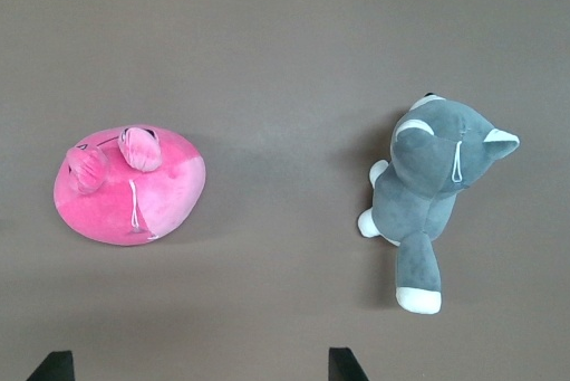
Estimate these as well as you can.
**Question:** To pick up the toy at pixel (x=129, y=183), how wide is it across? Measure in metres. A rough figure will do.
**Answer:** 0.18 metres.

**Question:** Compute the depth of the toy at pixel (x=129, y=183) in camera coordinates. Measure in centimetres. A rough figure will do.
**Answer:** 47 centimetres.

